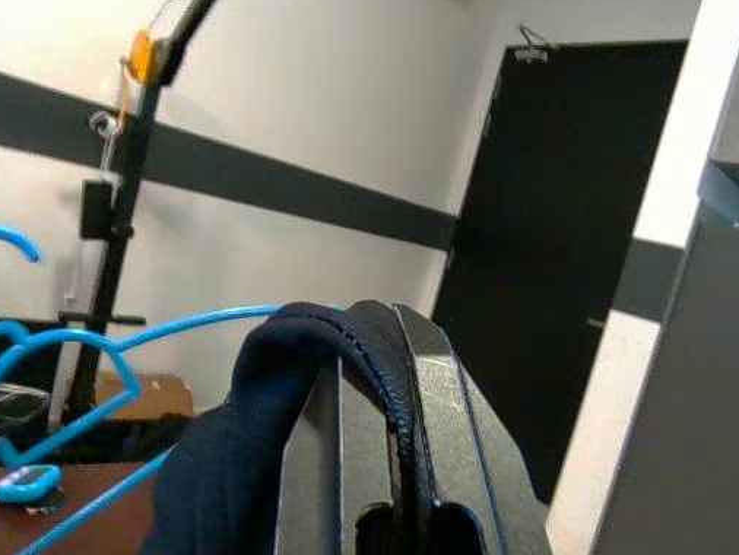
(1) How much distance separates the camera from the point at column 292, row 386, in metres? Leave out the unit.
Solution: 0.098
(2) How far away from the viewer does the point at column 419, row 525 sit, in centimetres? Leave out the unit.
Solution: 6.9
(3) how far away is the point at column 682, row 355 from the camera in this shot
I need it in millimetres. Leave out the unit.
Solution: 1014
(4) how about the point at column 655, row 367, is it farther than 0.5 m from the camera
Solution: yes
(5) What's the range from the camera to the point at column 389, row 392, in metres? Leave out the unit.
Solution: 0.079
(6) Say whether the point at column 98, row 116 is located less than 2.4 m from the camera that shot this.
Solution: yes
